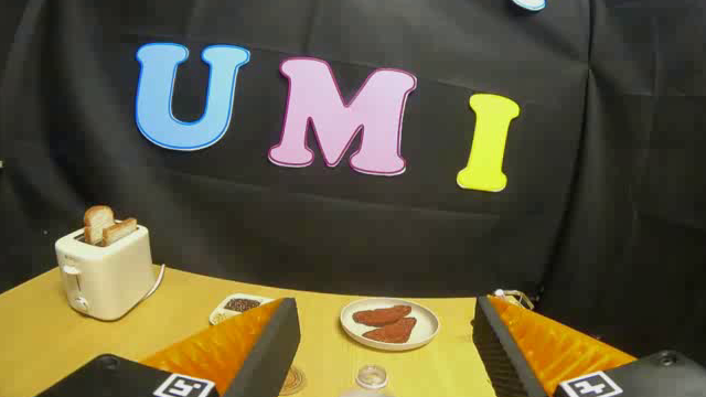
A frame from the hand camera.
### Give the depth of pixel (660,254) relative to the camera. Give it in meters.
0.678 meters

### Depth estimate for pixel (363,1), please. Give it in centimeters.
81.4 centimeters

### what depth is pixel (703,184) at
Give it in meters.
0.572 meters

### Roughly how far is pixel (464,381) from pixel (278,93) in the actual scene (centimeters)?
80.8 centimeters

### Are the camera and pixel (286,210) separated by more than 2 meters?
no

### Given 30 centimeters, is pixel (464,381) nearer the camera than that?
no

